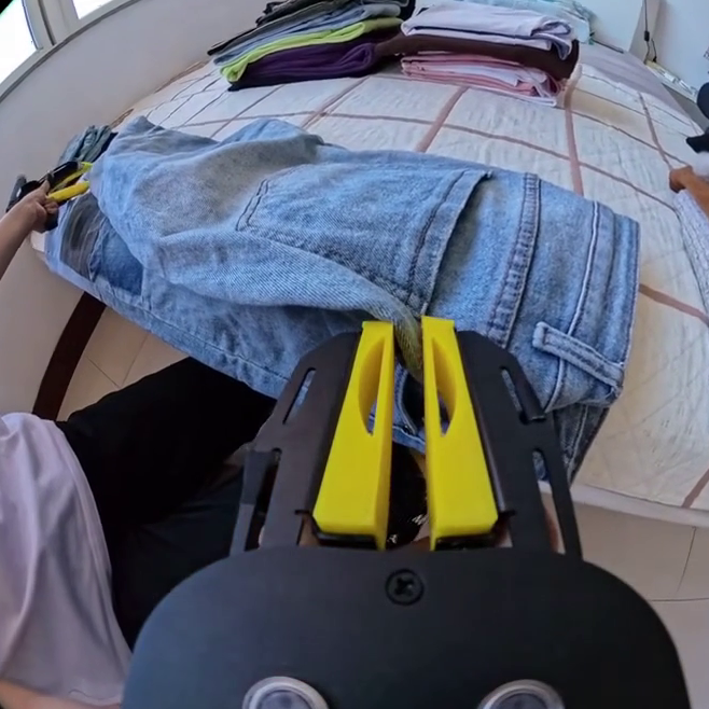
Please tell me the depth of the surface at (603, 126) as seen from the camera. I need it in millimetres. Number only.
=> 344
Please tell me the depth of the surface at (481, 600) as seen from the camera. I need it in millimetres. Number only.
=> 39
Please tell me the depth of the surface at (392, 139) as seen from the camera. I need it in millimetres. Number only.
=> 363
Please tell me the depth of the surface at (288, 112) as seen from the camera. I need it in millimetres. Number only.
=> 463
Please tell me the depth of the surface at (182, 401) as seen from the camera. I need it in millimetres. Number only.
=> 463
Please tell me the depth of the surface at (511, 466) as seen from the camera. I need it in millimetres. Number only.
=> 64
